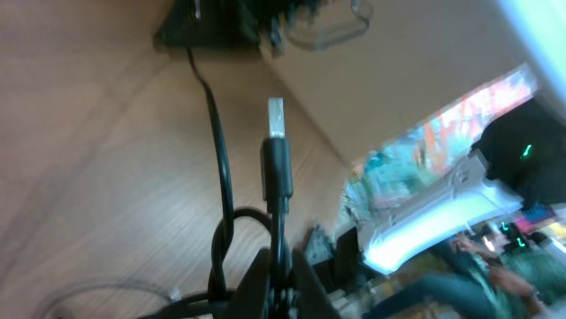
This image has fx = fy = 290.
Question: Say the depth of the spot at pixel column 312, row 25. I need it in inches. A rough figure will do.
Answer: I'd say 32 inches.

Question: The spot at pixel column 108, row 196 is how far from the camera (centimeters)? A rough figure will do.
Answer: 35 centimeters, roughly.

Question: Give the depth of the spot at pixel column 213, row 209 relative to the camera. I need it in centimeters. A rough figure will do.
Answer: I'd say 46 centimeters.

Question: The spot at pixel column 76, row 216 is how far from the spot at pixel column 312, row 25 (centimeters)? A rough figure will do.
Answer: roughly 75 centimeters

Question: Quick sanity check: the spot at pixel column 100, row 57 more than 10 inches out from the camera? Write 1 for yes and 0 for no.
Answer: 1

